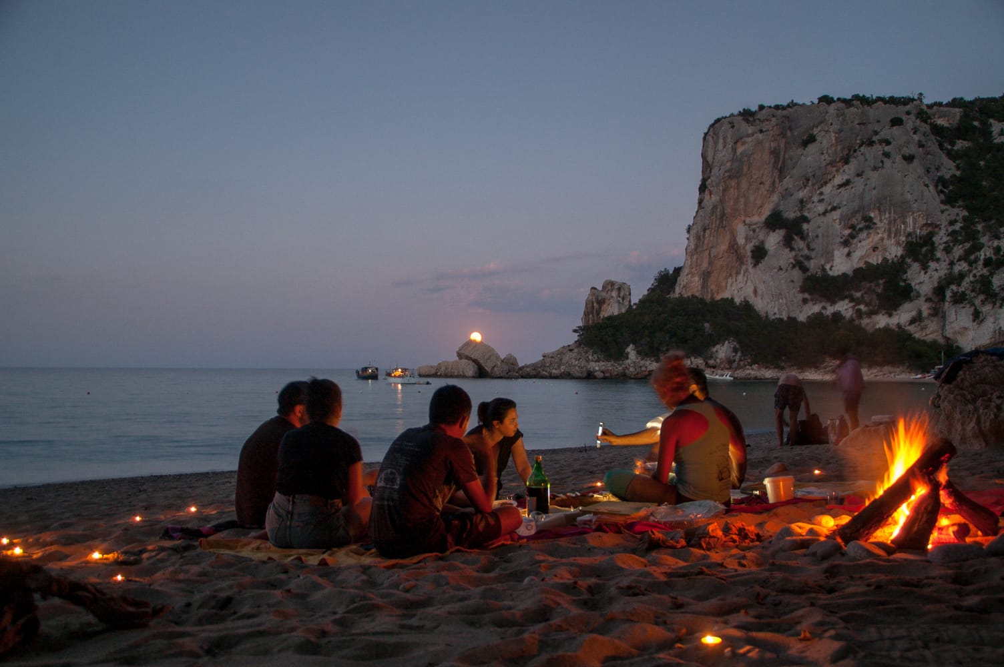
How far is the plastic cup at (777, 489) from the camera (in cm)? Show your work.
Opposite edges: (763, 483), (794, 483)
Real size ≈ 25.4 cm
Size in pixels = 794 − 763 = 31 px
Focal length ≈ 650 px
Depth = focal length × real size / size in pixels = 650 × 25.4 / 31 = 532.6 cm
